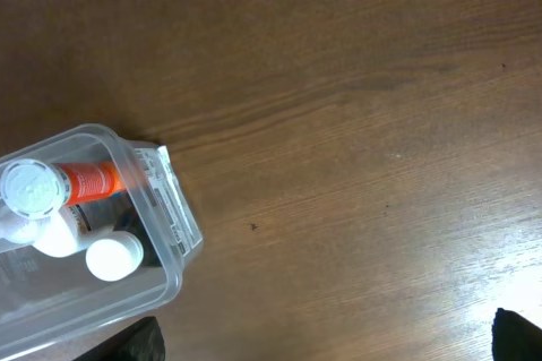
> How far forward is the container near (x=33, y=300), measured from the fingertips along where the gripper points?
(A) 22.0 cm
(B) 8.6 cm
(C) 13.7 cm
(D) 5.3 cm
(A)
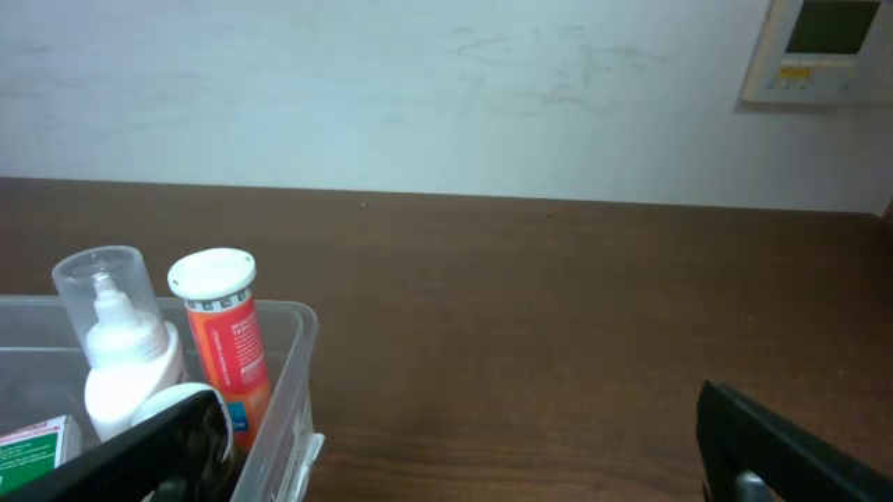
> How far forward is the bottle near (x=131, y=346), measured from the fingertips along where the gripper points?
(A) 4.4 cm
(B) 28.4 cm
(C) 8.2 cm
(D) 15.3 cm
(C)
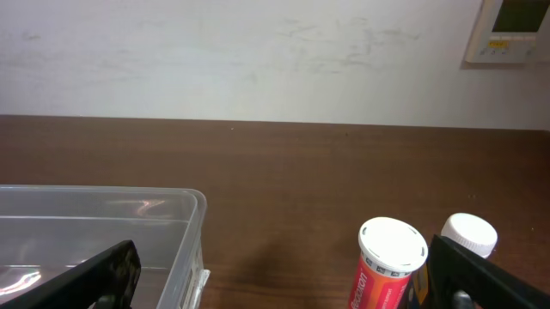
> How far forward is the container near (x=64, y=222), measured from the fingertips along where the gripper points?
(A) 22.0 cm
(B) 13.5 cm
(B)
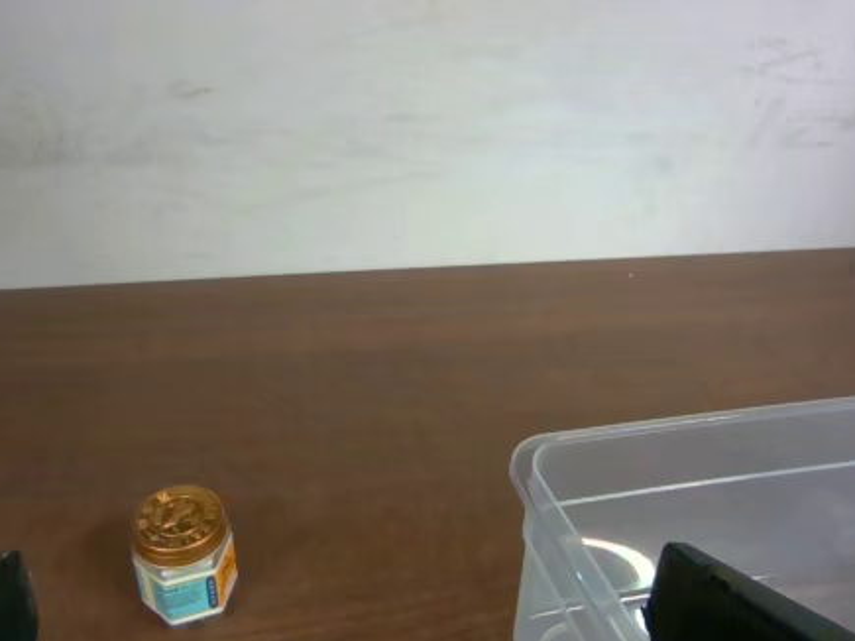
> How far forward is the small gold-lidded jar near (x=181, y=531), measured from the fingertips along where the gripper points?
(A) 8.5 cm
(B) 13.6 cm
(B)
